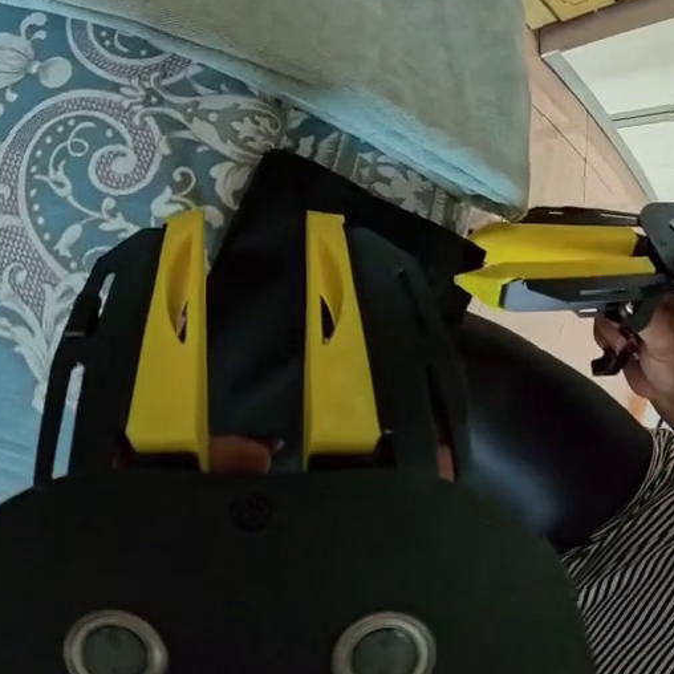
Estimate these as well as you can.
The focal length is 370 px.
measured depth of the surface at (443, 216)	0.278 meters
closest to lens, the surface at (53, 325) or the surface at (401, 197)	the surface at (53, 325)
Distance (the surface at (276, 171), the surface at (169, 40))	0.099 meters
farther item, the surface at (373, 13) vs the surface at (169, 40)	the surface at (373, 13)
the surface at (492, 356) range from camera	0.329 meters
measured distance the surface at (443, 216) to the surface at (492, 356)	0.133 meters
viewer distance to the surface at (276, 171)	0.203 meters
